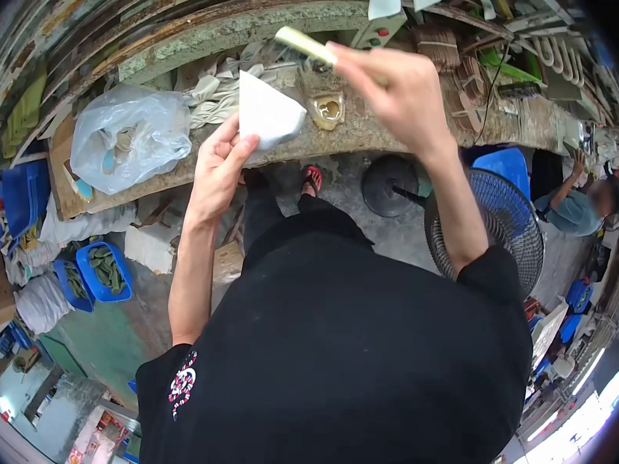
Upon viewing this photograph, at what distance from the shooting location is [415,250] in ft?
5.370

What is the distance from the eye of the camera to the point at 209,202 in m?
0.255

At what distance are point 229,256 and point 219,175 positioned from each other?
882 millimetres

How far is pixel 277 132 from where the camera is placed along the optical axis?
0.804ft

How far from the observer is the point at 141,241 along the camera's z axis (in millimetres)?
1025

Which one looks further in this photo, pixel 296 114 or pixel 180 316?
pixel 180 316

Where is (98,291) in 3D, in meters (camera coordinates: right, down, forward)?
(-1.860, 0.535, 1.447)

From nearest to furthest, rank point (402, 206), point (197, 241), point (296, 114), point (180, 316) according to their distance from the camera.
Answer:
1. point (296, 114)
2. point (197, 241)
3. point (180, 316)
4. point (402, 206)

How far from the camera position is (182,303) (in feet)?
1.080

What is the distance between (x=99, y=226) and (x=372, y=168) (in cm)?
174.2

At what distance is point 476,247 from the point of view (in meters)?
0.293

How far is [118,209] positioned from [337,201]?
1416mm

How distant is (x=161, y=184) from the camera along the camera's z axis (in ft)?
2.267

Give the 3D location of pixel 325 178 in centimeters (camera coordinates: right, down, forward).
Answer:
(9.9, -32.5, 141.8)

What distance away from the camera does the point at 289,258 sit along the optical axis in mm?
326

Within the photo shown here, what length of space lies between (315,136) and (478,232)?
1.779 feet

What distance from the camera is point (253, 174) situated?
4.290 ft

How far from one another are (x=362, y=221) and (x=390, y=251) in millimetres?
321

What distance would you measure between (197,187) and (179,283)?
0.162 m

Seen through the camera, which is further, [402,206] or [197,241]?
[402,206]

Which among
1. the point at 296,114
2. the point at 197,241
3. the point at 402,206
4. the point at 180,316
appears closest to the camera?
the point at 296,114

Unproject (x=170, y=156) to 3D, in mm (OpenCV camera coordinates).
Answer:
(-389, -217, 569)
